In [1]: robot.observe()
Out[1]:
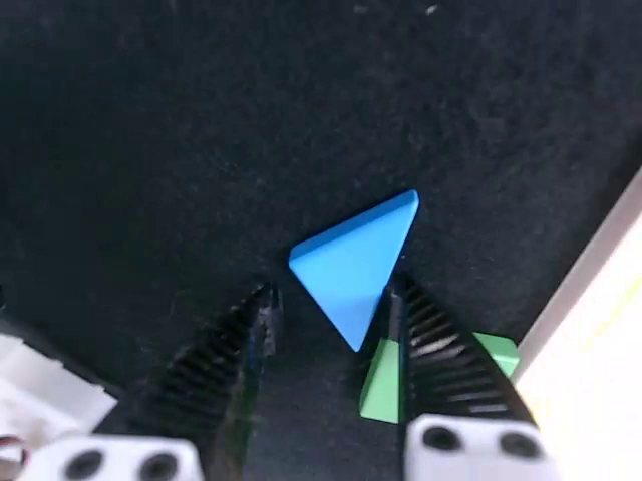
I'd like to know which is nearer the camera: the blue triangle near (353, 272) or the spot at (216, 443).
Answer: the spot at (216, 443)
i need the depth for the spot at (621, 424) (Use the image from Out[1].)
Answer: 14.1 cm
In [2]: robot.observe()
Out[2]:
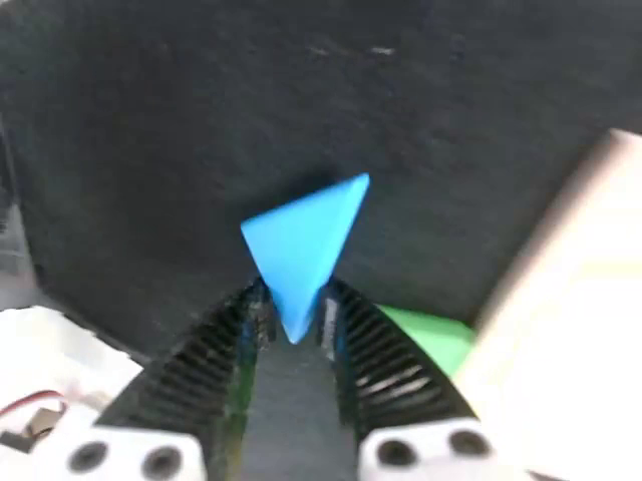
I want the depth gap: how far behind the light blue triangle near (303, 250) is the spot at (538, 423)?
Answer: 4.5 cm
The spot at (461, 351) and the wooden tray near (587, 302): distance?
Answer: 3.8 cm
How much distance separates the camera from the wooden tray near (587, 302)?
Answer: 12.6 cm
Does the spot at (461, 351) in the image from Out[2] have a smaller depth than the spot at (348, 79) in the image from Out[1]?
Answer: no
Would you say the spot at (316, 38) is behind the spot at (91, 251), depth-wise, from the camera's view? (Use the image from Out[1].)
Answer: no
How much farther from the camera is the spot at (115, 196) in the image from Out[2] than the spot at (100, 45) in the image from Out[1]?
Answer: 3.7 cm
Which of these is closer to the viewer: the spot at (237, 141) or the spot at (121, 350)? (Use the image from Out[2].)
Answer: the spot at (237, 141)
